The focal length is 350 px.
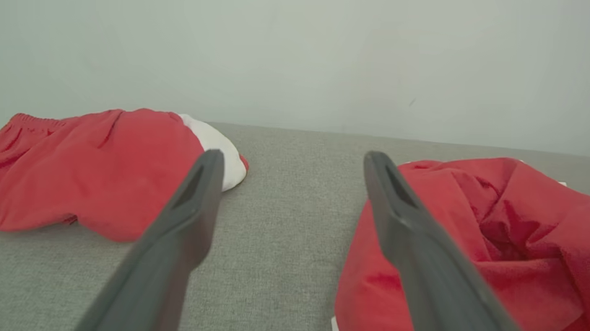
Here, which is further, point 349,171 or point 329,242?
point 349,171

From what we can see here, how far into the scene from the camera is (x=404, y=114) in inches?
26.53

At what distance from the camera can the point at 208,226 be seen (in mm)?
89

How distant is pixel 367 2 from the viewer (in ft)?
1.891

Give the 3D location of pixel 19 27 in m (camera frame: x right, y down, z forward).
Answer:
(-0.483, -0.244, 0.567)

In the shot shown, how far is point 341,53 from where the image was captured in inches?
24.19

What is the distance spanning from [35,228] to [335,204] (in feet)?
0.795

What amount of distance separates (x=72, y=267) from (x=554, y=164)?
56.4 centimetres

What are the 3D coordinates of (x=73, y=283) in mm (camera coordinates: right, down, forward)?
(-152, 81, 232)

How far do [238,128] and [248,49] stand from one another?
207 millimetres

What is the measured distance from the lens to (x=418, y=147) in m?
0.469

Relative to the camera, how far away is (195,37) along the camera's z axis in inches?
23.26

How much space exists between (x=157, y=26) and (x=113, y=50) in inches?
3.73

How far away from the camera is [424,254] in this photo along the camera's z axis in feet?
0.246

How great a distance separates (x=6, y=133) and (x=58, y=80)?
339 mm

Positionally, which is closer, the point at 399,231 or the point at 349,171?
the point at 399,231

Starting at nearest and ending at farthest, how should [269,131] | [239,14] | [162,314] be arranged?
[162,314], [269,131], [239,14]

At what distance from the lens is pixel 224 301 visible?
232 mm

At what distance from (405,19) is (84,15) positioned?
55.2cm

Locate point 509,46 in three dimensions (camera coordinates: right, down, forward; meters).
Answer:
(0.384, -0.214, 0.620)

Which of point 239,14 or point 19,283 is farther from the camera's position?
point 239,14

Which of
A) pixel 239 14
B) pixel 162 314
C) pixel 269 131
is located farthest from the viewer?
pixel 239 14

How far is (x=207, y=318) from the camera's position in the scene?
0.222 meters
